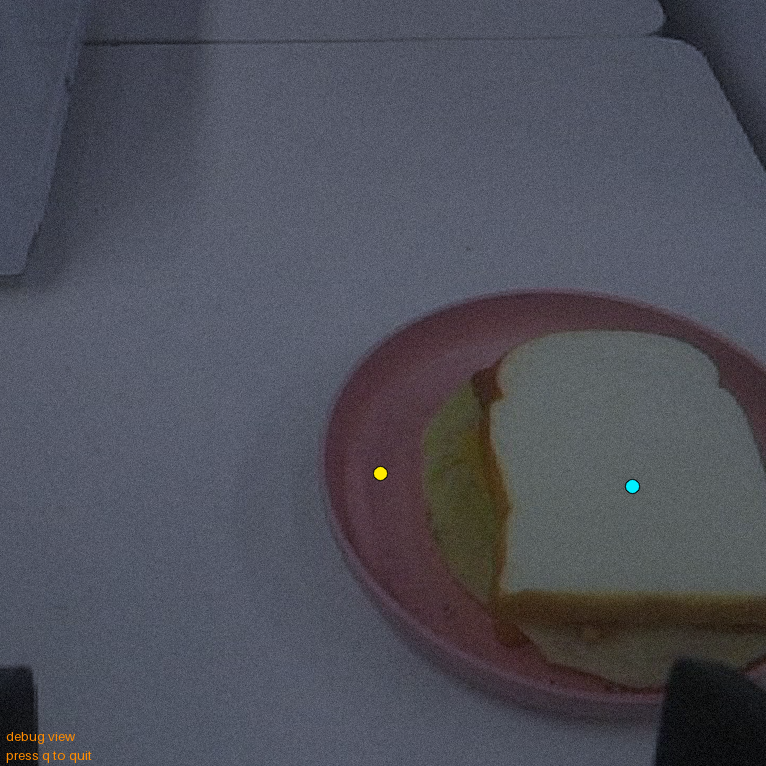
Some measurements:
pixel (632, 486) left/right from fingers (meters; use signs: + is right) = 0.108
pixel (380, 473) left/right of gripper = right
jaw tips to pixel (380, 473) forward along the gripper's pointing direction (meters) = 0.306
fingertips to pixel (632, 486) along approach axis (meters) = 0.249
